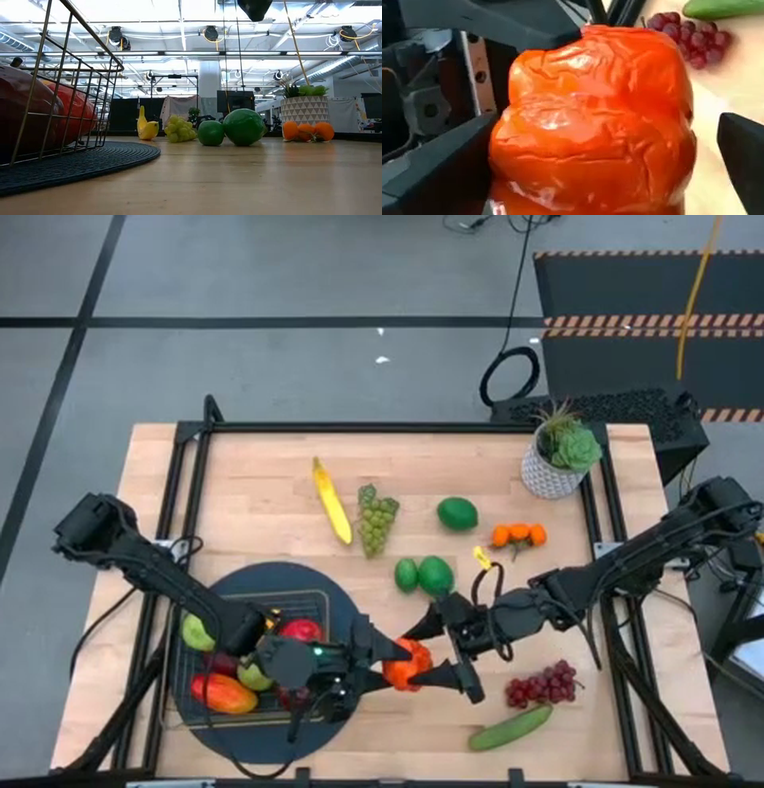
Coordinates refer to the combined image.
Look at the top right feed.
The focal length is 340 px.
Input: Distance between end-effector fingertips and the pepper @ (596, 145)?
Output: approx 2.9 centimeters
